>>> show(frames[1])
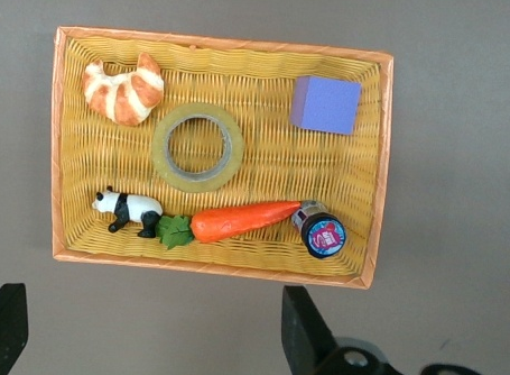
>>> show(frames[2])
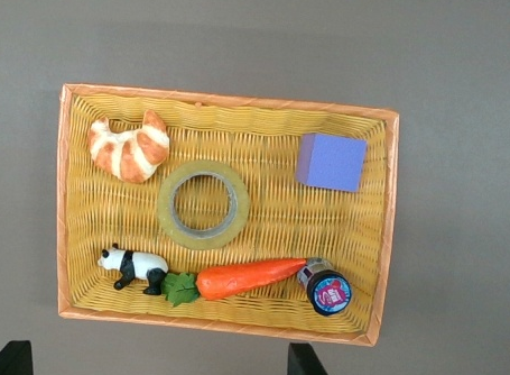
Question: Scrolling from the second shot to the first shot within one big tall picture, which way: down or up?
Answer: down

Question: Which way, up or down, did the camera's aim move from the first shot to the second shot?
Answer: up

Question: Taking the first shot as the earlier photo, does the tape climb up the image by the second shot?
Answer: no

